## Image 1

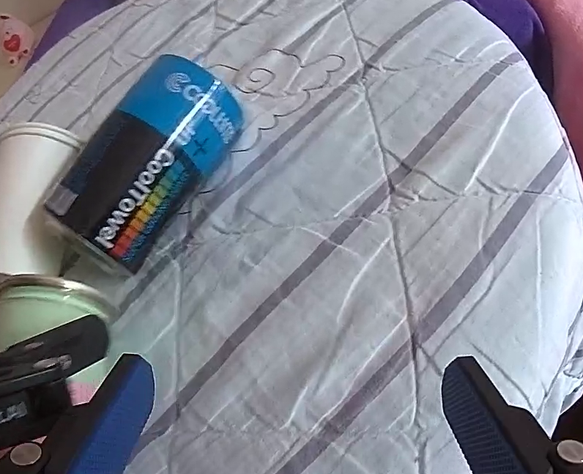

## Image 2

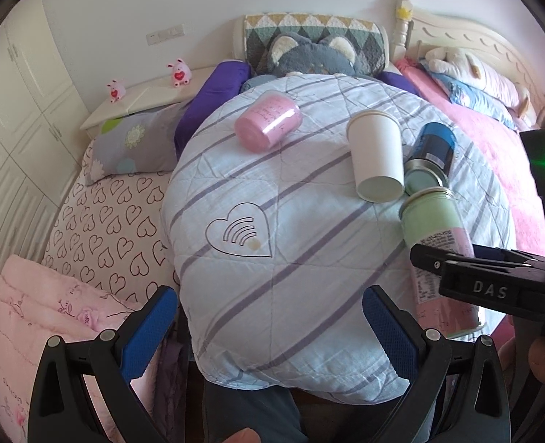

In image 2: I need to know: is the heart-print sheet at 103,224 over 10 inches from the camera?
yes
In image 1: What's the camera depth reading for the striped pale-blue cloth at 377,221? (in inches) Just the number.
8.0
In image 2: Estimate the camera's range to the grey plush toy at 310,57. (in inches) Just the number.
28.1
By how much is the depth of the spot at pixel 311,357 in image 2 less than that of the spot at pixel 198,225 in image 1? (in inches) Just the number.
3.0
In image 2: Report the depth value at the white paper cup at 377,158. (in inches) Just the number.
7.9
